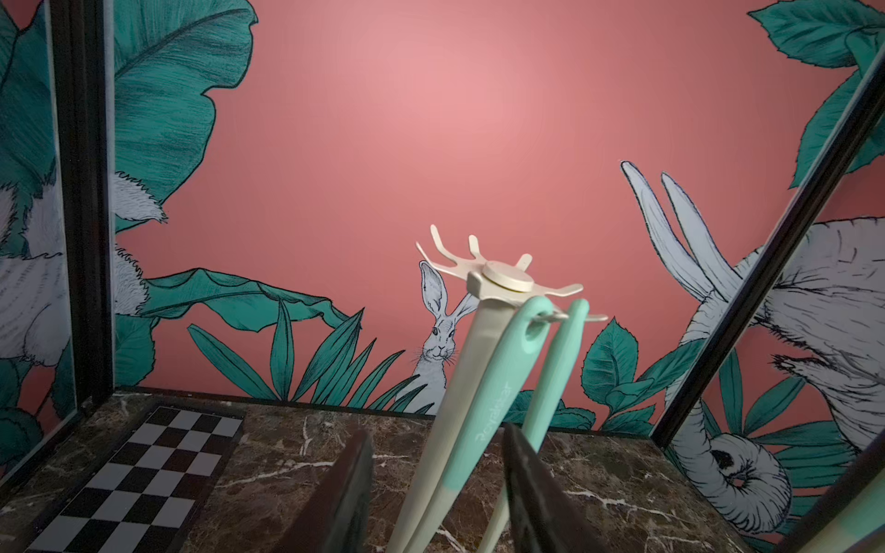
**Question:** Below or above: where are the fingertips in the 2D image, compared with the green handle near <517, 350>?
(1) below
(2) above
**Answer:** 1

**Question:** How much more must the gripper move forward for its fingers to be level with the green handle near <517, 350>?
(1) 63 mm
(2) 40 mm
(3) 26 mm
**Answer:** 2

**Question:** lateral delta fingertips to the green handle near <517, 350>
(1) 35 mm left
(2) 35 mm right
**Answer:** 2

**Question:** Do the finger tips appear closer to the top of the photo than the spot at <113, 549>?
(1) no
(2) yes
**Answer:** 2

